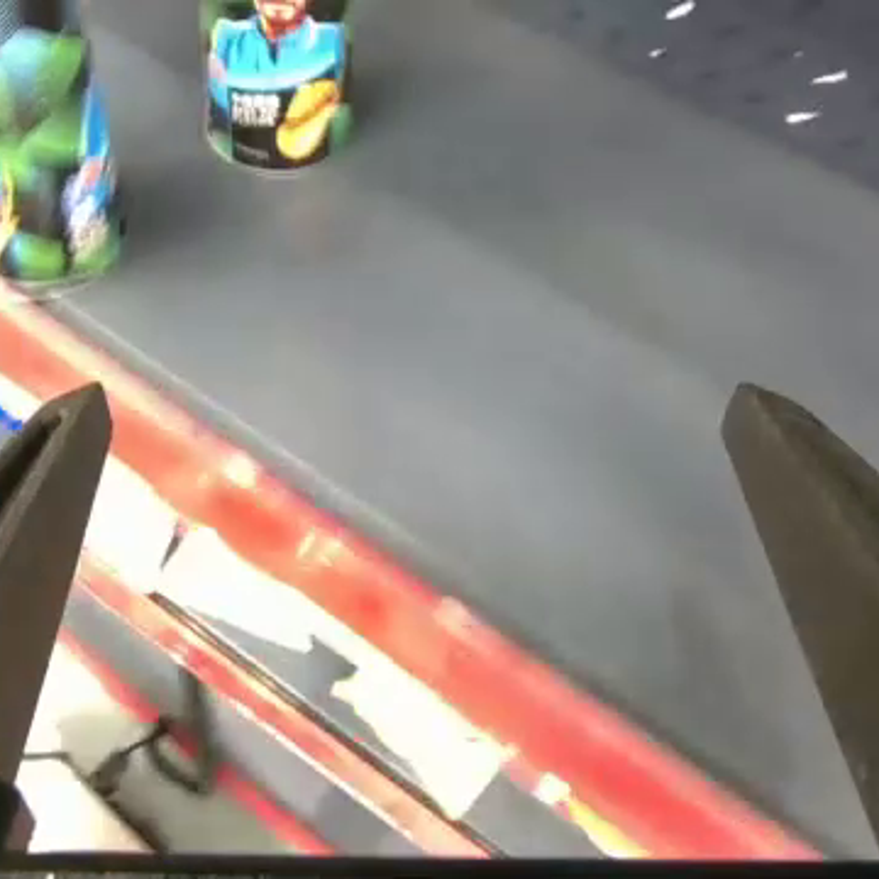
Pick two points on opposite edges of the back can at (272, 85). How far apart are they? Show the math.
Physical span ≈ 5.9 cm
Endpoints: (205, 87), (344, 84)
Span in the image = √((344 − 205)² + (87 − 84)²) = 139 px
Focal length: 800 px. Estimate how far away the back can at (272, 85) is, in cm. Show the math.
Distance from the camera = focal length × physical span ÷ span in the image = 800 × 5.9 ÷ 139 = 34.0 cm
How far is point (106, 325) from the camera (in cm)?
31.0
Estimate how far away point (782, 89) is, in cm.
38.5
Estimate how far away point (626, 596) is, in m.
0.271
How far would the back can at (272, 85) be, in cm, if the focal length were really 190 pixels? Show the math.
Distance from the camera = focal length × physical span ÷ span in the image = 190 × 5.9 ÷ 139 = 8.1 cm
